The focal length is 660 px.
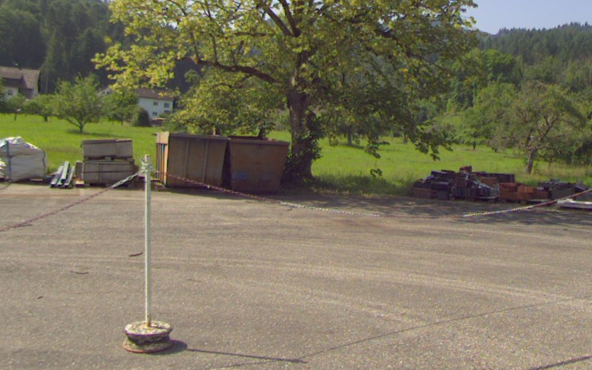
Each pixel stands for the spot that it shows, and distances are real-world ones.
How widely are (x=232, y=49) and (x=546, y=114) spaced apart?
115 ft

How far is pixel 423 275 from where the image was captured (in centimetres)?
750

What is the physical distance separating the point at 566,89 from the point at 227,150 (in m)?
37.3

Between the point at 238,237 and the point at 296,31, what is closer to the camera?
the point at 238,237

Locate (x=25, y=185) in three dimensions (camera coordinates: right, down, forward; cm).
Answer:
(-612, -1, 1520)

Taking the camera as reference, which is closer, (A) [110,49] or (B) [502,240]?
(B) [502,240]

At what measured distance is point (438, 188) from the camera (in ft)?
58.6

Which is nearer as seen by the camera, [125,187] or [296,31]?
[125,187]

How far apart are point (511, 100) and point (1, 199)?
130 ft

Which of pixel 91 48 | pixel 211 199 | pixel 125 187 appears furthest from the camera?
pixel 91 48

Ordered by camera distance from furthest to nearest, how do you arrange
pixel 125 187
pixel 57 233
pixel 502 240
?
pixel 125 187, pixel 502 240, pixel 57 233

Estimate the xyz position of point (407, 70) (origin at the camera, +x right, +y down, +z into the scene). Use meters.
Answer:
(3.14, -3.09, 18.26)

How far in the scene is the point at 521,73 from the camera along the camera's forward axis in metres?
47.1

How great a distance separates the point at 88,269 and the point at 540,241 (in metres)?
6.89

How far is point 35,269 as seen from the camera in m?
7.19

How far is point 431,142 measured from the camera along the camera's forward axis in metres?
19.5

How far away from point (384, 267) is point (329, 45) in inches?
457

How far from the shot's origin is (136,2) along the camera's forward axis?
16.4 m

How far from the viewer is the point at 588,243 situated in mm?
10331

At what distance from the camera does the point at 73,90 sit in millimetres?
69294

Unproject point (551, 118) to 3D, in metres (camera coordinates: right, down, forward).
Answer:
(18.42, -4.60, 46.64)

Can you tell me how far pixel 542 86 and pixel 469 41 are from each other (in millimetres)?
28058

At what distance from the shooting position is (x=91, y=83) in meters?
68.0
